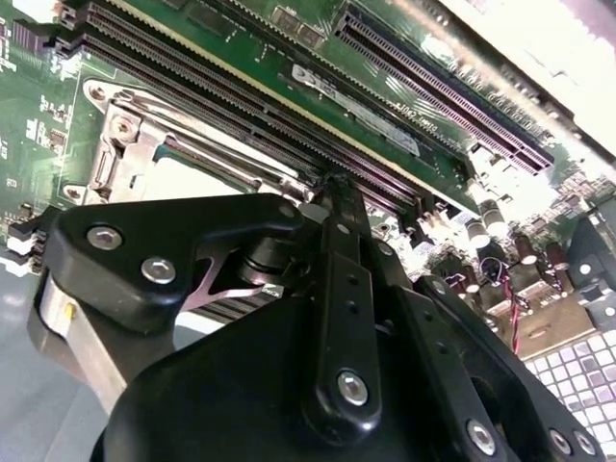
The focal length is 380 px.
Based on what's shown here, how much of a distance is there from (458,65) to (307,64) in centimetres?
4.8

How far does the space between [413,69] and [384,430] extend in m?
0.095

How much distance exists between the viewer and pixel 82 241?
7.3cm

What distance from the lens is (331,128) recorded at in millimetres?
103

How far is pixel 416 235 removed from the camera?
15.5cm

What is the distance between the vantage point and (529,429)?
0.081 metres

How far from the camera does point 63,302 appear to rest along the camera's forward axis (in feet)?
0.243

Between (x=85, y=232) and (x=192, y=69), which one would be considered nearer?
(x=85, y=232)

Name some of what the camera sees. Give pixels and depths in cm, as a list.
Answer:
- cpu [207,182]: 15.3 cm

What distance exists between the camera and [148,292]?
0.070 meters

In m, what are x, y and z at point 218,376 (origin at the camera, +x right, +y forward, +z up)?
(-0.015, 0.064, -0.025)

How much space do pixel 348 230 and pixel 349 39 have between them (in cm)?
5.7

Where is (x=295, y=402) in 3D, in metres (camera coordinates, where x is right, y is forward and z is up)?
(-0.002, 0.066, -0.030)

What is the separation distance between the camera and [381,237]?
0.584ft

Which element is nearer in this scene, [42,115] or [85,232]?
[85,232]

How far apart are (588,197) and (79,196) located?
0.720 ft

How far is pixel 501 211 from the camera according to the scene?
0.534 ft

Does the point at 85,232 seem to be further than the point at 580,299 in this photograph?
No
